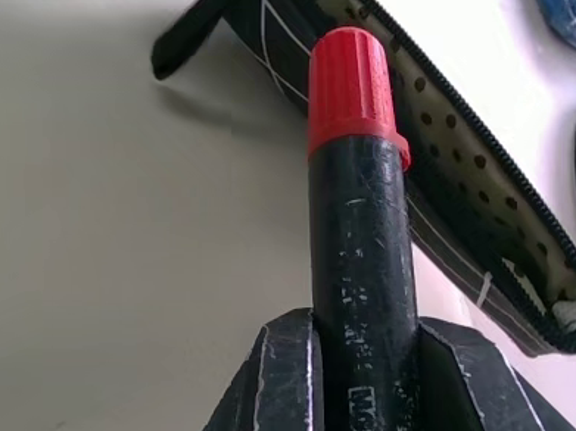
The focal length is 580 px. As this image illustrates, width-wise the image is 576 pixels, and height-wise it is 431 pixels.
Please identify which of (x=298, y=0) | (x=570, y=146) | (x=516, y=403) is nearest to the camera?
(x=516, y=403)

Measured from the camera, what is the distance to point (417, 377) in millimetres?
79

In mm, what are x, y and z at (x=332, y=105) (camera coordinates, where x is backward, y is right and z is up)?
(-110, 8, 20)

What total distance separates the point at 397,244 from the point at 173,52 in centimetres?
16.1

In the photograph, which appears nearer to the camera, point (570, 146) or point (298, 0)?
point (298, 0)

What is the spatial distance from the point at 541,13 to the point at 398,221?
48.0 centimetres

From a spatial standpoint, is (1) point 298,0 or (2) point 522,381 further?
(1) point 298,0

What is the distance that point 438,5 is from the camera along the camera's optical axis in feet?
1.31

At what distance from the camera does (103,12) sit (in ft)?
0.80

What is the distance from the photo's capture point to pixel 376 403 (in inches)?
2.92

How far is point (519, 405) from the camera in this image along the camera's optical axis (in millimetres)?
63

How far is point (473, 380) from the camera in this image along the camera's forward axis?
2.61 inches

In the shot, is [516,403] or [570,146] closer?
[516,403]

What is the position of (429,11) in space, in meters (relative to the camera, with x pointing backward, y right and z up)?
(-0.388, 0.093, 0.134)

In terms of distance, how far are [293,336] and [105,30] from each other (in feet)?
0.65

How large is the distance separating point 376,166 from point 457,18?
0.35m

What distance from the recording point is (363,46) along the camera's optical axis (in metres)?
0.12

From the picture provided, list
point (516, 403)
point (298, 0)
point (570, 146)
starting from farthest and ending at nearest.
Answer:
point (570, 146)
point (298, 0)
point (516, 403)

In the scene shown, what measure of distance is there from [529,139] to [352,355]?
35.4 centimetres

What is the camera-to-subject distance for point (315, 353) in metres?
0.08

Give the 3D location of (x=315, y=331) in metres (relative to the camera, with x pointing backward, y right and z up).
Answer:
(-0.086, 0.004, -0.017)

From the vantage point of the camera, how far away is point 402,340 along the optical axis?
0.267 feet

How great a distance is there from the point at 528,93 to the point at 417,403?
397 millimetres
